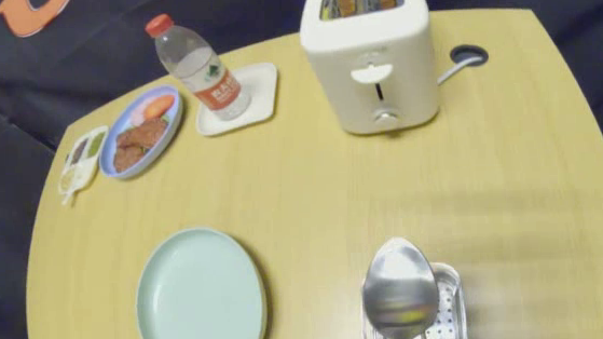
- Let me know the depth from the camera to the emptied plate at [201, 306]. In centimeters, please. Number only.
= 38.5
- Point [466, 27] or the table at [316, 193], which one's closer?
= table at [316, 193]
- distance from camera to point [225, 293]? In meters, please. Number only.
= 0.380
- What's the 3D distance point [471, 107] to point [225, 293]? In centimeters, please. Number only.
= 39.9
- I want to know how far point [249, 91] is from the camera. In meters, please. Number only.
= 0.556
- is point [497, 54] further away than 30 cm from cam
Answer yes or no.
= Yes
